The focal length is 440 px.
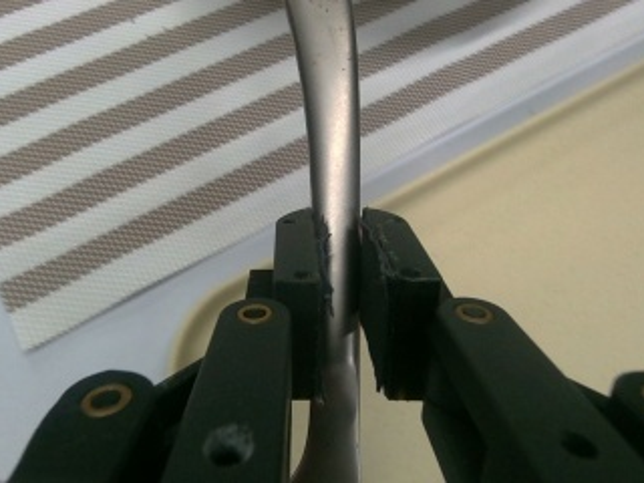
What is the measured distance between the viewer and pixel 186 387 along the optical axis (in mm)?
68

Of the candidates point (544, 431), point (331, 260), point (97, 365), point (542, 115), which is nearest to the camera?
point (544, 431)

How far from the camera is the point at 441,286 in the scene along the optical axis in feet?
0.265

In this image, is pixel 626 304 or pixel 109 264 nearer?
pixel 109 264

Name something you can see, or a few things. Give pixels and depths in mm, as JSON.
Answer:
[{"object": "metal utensil", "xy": [329, 141], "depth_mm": 96}]

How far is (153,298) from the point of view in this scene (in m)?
0.153

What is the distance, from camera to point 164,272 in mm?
155

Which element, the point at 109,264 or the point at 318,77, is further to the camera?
the point at 109,264

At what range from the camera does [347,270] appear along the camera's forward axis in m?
0.095

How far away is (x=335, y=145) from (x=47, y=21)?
155 mm

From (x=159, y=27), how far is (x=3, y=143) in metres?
0.078

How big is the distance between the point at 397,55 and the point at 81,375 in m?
0.177

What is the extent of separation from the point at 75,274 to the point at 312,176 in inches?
4.13

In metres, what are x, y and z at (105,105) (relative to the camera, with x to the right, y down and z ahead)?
(-0.085, -0.054, 0.167)

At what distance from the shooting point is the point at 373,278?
0.087 meters

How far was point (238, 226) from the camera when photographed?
16.4 centimetres

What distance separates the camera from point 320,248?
93 mm

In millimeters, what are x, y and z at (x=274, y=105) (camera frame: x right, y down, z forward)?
(-20, -55, 177)
